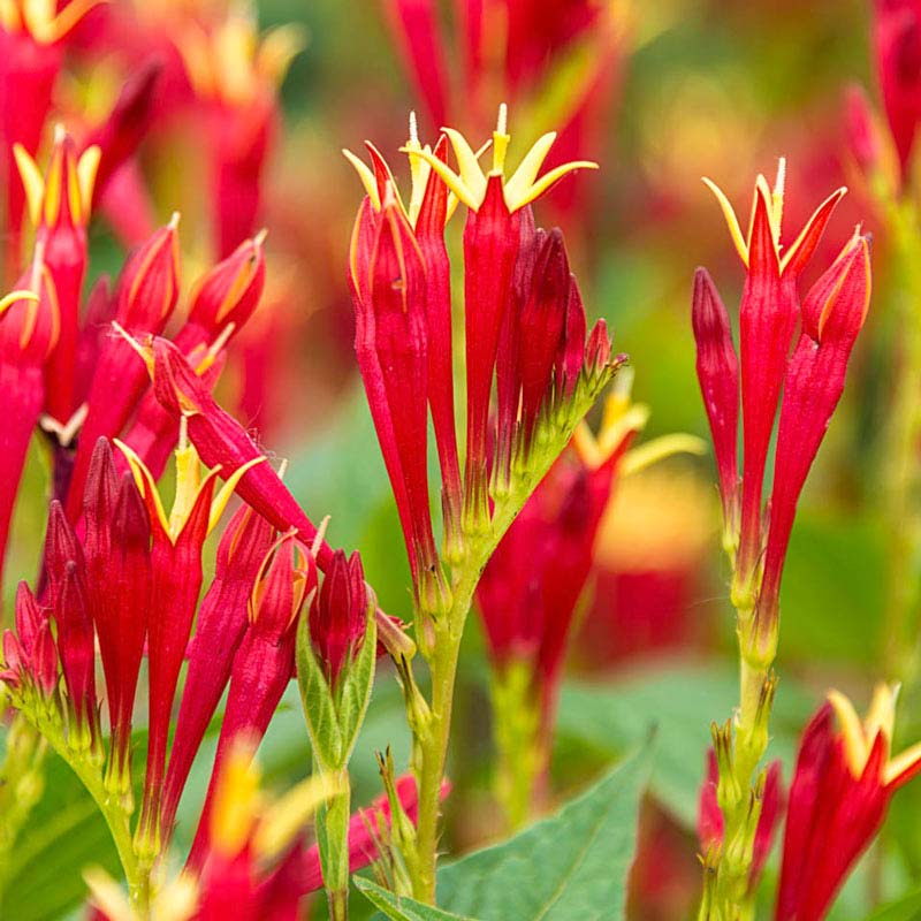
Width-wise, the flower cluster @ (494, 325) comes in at 25 mm.
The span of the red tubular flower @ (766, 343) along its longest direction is 45 mm.
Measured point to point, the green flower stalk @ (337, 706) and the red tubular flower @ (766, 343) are 57 mm apart.
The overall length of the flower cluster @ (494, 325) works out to 47 mm.
